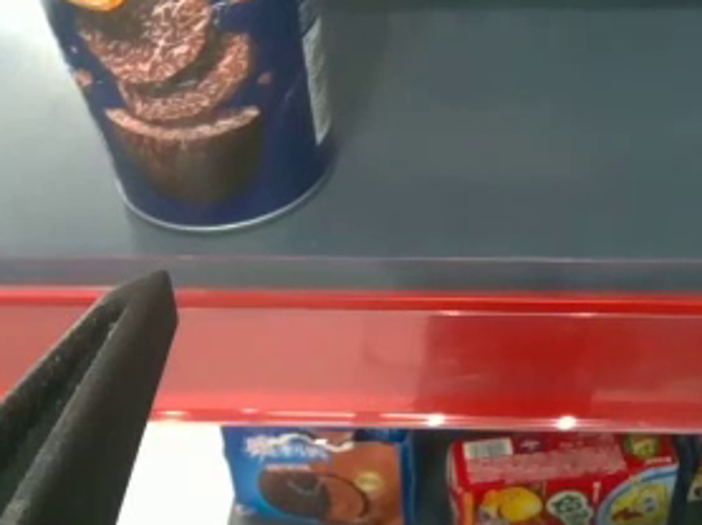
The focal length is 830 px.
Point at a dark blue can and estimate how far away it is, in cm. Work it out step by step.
Location: (190, 66)
Endpoints: (70, 66), (318, 35)
Size in pixels = sqrt((318 - 70)^2 + (66 - 35)^2) = 250 px
Physical size ≈ 6.0 cm
Distance from the camera = focal length * physical size / size in pixels = 830 * 6.0 / 250 = 19.9 cm
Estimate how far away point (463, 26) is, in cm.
28.6
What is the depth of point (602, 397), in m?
0.219
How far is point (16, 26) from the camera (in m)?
0.293
